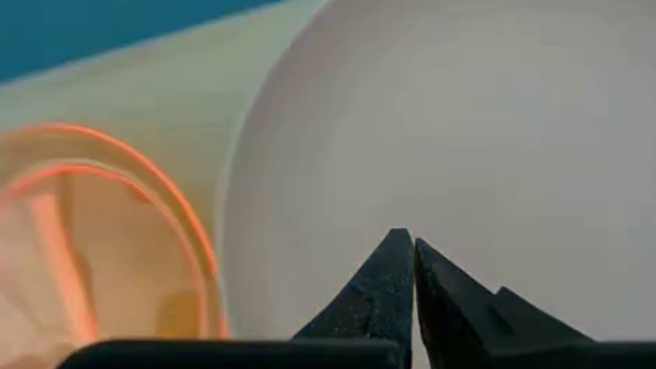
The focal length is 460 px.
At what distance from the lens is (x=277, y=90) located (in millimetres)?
189

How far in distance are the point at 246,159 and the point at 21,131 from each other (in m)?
0.112

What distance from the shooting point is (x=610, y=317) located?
16.2 cm

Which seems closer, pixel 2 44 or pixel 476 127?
pixel 476 127

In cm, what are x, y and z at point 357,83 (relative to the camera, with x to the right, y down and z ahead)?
(1.2, -4.0, 18.0)

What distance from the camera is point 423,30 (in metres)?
0.172

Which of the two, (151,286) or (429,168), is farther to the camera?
(151,286)

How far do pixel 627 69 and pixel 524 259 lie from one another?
79 millimetres

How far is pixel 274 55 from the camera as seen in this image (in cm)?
18.8

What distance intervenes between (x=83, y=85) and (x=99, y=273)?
0.086 meters

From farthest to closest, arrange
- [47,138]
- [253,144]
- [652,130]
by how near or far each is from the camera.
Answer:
[47,138] → [253,144] → [652,130]

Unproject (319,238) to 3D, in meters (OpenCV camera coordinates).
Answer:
(-0.003, 0.022, 0.188)

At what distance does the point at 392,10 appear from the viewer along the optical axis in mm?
175

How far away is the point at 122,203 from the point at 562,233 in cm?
18.4

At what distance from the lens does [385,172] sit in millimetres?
179

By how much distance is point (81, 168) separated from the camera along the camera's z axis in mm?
214

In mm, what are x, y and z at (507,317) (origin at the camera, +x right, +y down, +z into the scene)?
(25, 19, 63)

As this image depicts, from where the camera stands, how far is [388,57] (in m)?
0.176

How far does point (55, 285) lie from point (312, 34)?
0.540 feet

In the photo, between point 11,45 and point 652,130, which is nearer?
point 652,130

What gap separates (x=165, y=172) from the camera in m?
0.204

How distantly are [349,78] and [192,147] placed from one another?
0.242 feet

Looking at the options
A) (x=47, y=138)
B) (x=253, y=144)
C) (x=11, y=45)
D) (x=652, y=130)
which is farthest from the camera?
(x=11, y=45)
